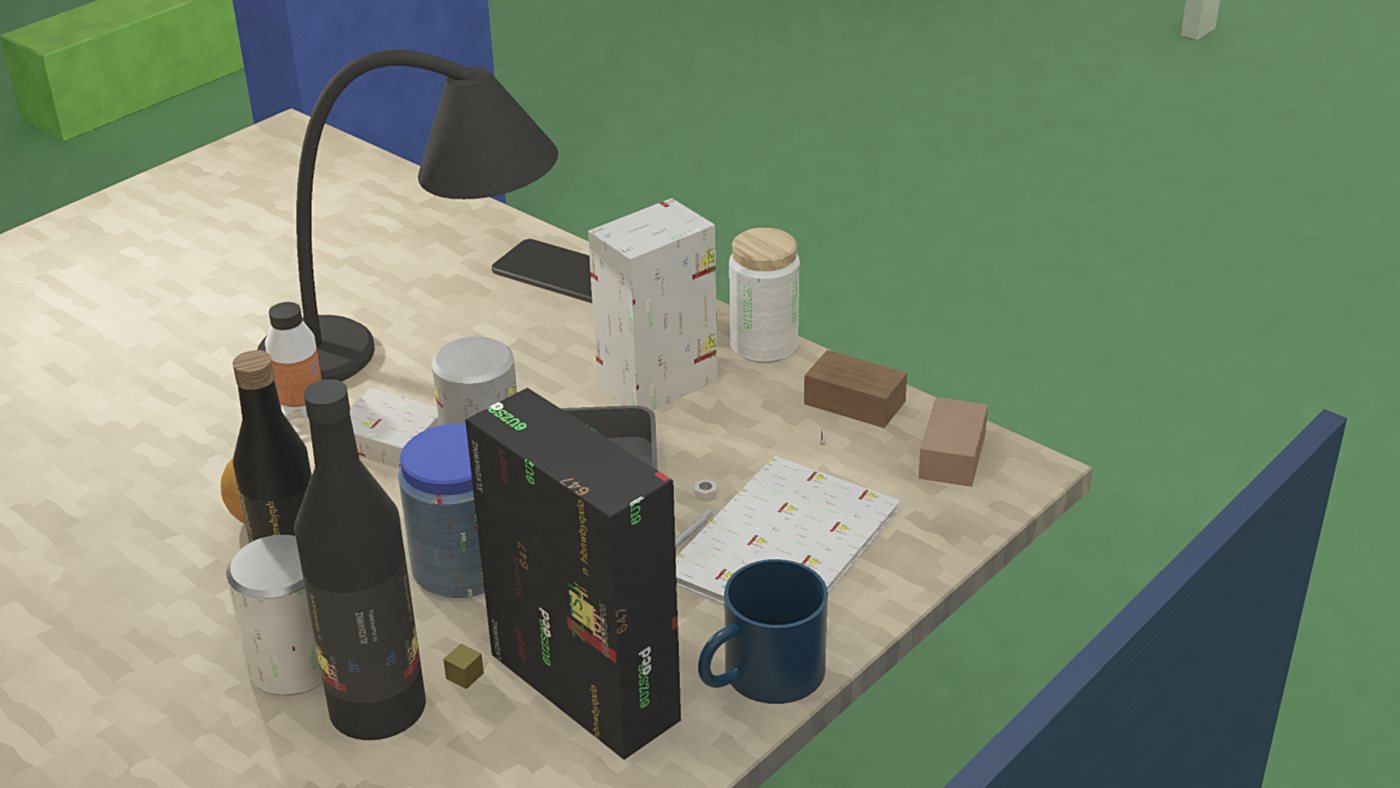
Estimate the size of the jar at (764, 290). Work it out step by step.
Physical span ~ 13.3 cm
Endpoints: (764, 228), (764, 362)
Apparent span = 362 - 228 = 134 px
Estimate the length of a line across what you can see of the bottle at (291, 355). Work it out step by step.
Physical span ~ 11.5 cm
Endpoints: (283, 302), (302, 416)
Apparent span = sqrt((302 - 283)**2 + (416 - 302)**2) = 116 px
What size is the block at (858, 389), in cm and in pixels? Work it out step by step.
Physical span ~ 9.7 cm
Endpoints: (805, 374), (903, 402)
Apparent span = sqrt((903 - 805)**2 + (402 - 374)**2) = 102 px
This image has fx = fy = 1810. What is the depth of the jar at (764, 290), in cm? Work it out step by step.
Depth = focal length * physical span / apparent span = 1810 * 13.3 / 134 = 179.6 cm
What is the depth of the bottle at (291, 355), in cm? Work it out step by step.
Depth = focal length * physical span / apparent span = 1810 * 11.5 / 116 = 179.4 cm
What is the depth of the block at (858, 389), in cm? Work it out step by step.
Depth = focal length * physical span / apparent span = 1810 * 9.7 / 102 = 172.1 cm
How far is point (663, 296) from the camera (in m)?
1.679
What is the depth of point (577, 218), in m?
3.676
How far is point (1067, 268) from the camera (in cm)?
348.4
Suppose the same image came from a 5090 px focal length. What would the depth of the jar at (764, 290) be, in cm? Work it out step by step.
Depth = focal length * physical span / apparent span = 5090 * 13.3 / 134 = 505.2 cm
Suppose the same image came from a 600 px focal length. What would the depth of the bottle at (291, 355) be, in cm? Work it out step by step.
Depth = focal length * physical span / apparent span = 600 * 11.5 / 116 = 59.5 cm
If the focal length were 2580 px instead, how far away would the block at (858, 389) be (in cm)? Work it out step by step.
Depth = focal length * physical span / apparent span = 2580 * 9.7 / 102 = 245.4 cm
